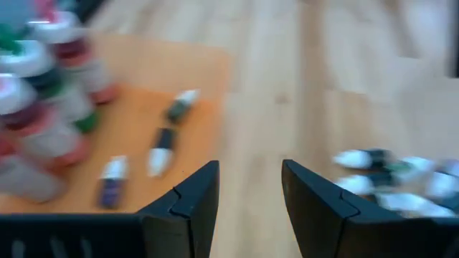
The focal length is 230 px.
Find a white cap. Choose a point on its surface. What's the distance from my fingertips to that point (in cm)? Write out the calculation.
Where the fingertips would meet: at (252, 172), depth ≈ 11.0 cm
White cap: at (18, 94), depth ≈ 16.0 cm
Forward = object depth - fingertip depth = 16.0 - 11.0 = 5.0 cm
Right of the fingertips ≈ -15.8 cm
Down from the fingertips ≈ -4.5 cm
Distance = sqrt(forward^2 + right^2 + down^2) = sqrt(5.0^2 + (-15.8)^2 + (-4.5)^2) = 17.2 cm
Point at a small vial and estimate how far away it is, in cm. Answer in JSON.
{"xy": [61, 32], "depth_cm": 19.4}
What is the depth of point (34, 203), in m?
0.205
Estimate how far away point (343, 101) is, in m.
0.276
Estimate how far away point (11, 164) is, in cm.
16.2
